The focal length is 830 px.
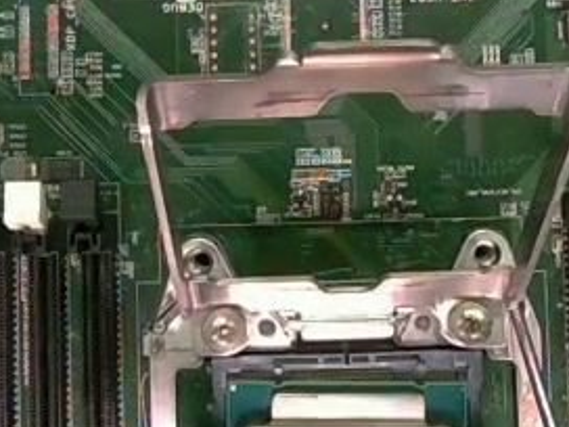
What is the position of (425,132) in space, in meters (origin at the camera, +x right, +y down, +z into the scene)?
(0.028, -0.016, 0.163)

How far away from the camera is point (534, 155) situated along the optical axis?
6.44 inches

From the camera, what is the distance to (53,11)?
0.162 metres

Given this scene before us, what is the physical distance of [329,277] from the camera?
0.538 ft

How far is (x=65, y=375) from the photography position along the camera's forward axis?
16.3 cm

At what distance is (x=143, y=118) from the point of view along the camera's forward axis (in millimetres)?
159

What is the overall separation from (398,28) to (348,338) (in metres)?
0.061

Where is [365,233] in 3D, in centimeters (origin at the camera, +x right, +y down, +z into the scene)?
(1.6, 0.4, 16.4)

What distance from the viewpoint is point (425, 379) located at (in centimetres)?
15.7

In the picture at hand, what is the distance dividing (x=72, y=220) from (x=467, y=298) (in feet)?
0.242

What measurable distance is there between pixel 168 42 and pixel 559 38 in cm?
7.8

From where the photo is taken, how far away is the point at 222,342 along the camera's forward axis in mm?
158

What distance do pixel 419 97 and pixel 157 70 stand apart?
0.170ft

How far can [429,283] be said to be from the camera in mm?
156
